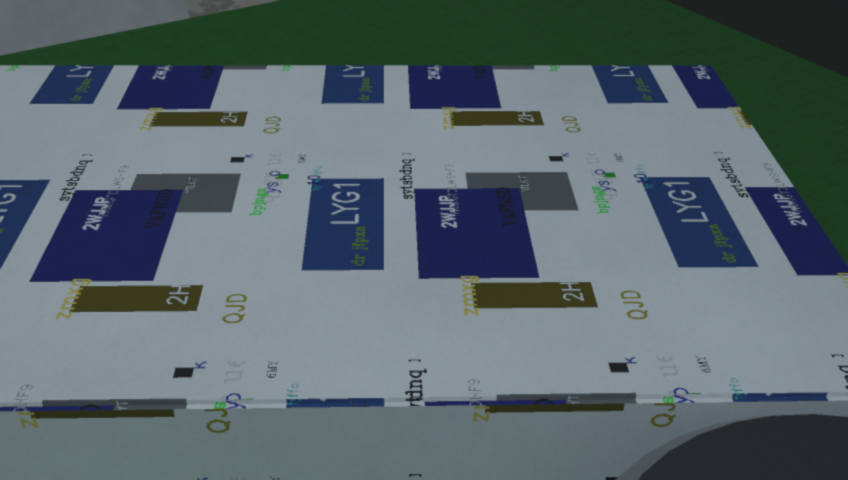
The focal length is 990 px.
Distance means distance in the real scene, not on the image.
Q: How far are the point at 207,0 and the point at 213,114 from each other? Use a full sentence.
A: The 3D distance between the point at 207,0 and the point at 213,114 comes to 2224 millimetres.
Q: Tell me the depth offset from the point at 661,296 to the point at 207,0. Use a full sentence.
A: Along the depth axis, the point at 207,0 lies beyond the point at 661,296 by 2168 millimetres.
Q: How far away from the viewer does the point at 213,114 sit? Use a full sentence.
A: From the viewpoint of this photo, the point at 213,114 is 246 millimetres away.
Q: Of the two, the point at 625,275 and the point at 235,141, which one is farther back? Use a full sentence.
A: Comparing the point at 625,275 with the point at 235,141, the object at greater depth is the point at 235,141.
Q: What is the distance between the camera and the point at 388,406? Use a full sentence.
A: The distance between the lens and the point at 388,406 is 161 millimetres.
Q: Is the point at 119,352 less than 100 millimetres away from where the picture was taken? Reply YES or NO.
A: NO.
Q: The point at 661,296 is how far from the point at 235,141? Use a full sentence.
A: The estimated distance from the point at 661,296 to the point at 235,141 is 107 millimetres.
